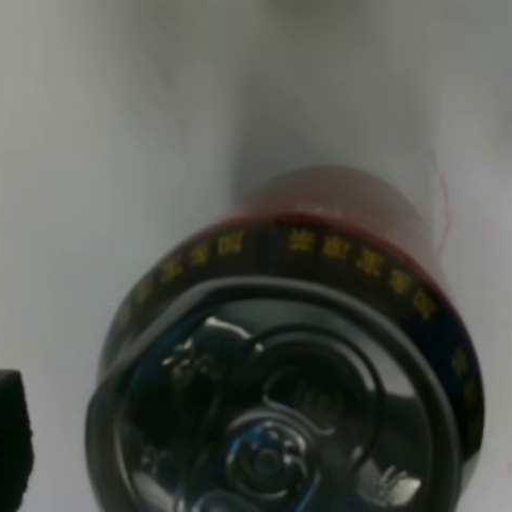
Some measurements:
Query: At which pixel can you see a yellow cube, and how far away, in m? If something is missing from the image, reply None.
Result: None
